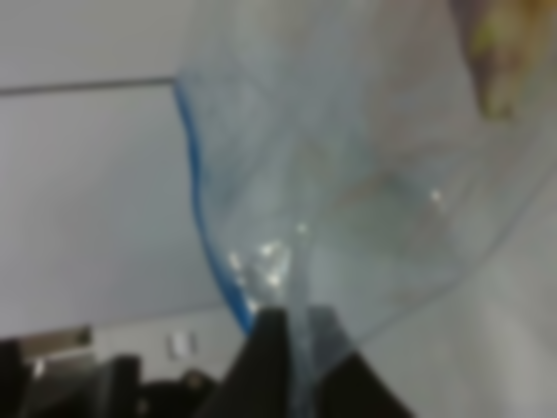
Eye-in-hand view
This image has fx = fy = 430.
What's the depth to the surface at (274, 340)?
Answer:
approximately 9.3 centimeters
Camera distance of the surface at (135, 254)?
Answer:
approximately 44.9 centimeters
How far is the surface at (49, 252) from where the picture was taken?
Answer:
approximately 42.9 centimeters
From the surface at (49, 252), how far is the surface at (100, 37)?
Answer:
approximately 21.1 centimeters
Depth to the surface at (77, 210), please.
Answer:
approximately 42.3 centimeters
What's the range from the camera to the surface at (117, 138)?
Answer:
approximately 41.2 centimeters
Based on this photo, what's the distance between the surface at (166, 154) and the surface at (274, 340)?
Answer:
approximately 35.9 centimeters
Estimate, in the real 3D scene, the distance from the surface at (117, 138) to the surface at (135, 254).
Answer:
approximately 12.0 centimeters
